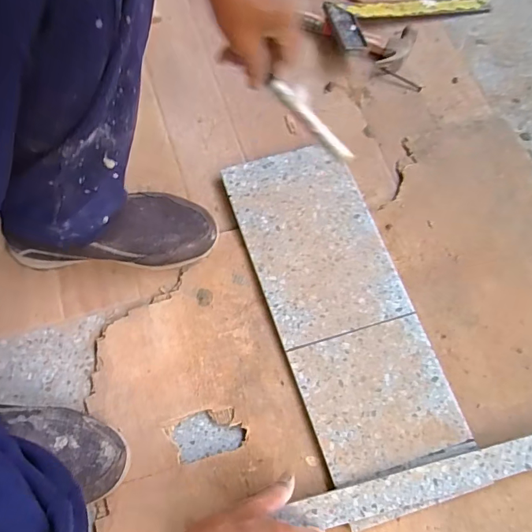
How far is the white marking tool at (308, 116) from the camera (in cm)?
44.5
